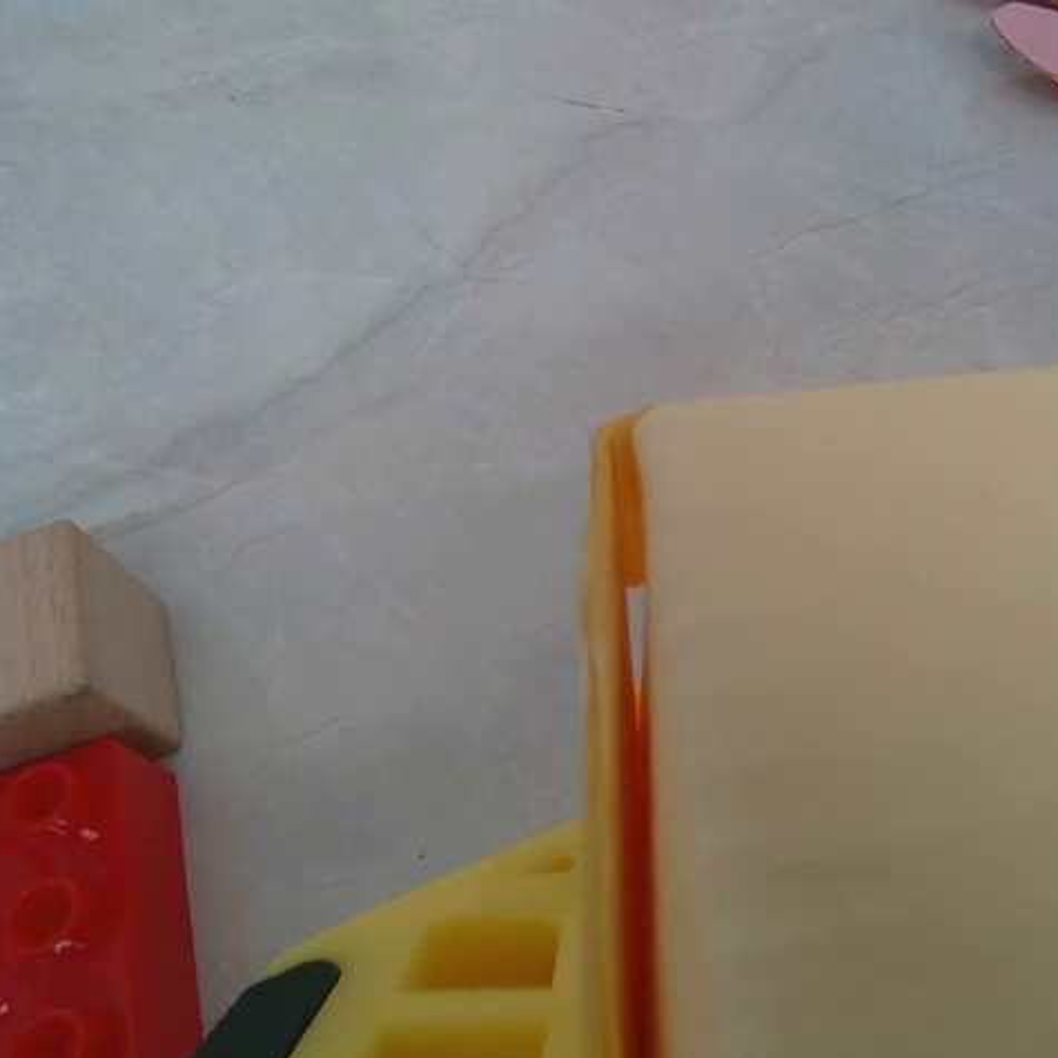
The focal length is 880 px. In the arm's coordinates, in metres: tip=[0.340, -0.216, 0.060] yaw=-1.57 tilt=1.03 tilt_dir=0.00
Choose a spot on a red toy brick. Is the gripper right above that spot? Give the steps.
Red toy brick: at (67, 900)
Spot straight below the gripper: (650, 933)
Offset right in the picture ≈ -0.077 m
Offset up in the picture ≈ 0.001 m
Picture right, in the arm's axes = (cos(yaw), sin(yaw)) = (cos(-1.57), sin(-1.57)) = (0.001, -1.000)
Picture up, in the arm's axes = (-sin(yaw), cos(yaw)) = (1.000, 0.001)
Move = offset right × picture right + offset up × picture up = -0.077 × (0.001, -1.000) + 0.001 × (1.000, 0.001) = (0.001, 0.077) m
Goal = tip + move = (0.340, -0.216) + (0.001, 0.077) = (0.341, -0.139) m
Distance to move = √(0.001² + 0.077²) = 0.077 m
Lined up (within 0.02 m)? 0.077 ≥ 0.02, so no
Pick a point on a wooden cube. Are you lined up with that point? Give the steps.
Wooden cube: at (59, 640)
Spot straight below the gripper: (650, 933)
Offset right in the picture ≈ -0.084 m
Offset up in the picture ≈ 0.033 m
Picture right, in the arm's axes = (cos(yaw), sin(yaw)) = (cos(-1.57), sin(-1.57)) = (0.001, -1.000)
Picture up, in the arm's axes = (-sin(yaw), cos(yaw)) = (1.000, 0.001)
Move = offset right × picture right + offset up × picture up = -0.084 × (0.001, -1.000) + 0.033 × (1.000, 0.001) = (0.033, 0.084) m
Goal = tip + move = (0.340, -0.216) + (0.033, 0.084) = (0.373, -0.132) m
Distance to move = √(0.033² + 0.084²) = 0.090 m
Lined up (within 0.02 m)? 0.090 ≥ 0.02, so no
